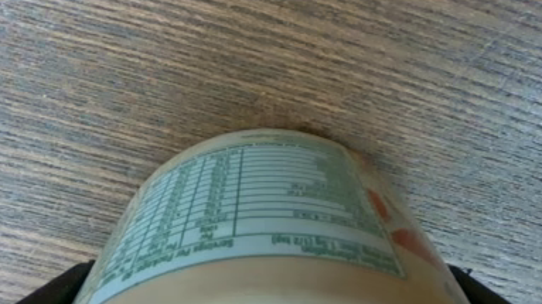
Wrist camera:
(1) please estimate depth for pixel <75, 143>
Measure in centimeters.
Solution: 10.0 centimeters
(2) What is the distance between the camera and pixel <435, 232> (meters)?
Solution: 0.111 meters
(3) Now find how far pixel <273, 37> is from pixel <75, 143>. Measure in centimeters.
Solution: 4.9 centimeters
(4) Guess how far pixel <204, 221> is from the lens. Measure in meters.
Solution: 0.072 meters
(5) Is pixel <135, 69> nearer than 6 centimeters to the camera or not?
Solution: No
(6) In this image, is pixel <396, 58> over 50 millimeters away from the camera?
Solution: Yes
